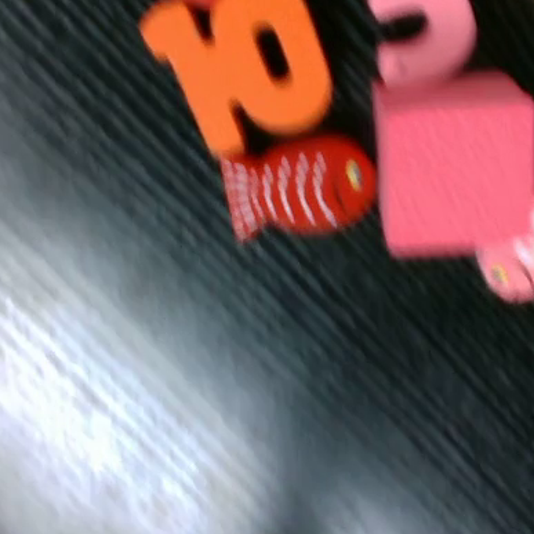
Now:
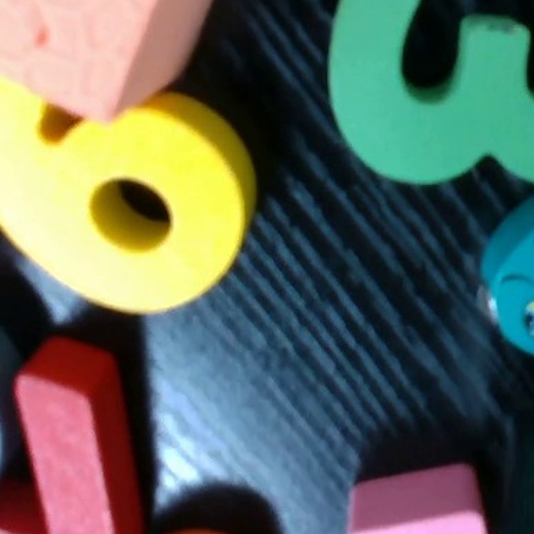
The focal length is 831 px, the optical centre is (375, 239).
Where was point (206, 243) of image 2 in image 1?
out of view
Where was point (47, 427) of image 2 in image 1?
out of view
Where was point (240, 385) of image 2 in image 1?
out of view
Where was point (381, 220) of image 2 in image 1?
out of view
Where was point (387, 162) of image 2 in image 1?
out of view
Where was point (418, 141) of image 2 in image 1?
out of view
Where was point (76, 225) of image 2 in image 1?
out of view
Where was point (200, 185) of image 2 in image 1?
out of view
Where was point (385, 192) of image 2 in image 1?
out of view
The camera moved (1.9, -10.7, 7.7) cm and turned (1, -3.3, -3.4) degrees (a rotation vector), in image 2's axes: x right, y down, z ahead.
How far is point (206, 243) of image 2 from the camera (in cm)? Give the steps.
In image 1: out of view, so can't triangulate
Estimated depth ≈ 9.8 cm
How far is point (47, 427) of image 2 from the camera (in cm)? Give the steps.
In image 1: out of view, so can't triangulate
Estimated depth ≈ 10.7 cm
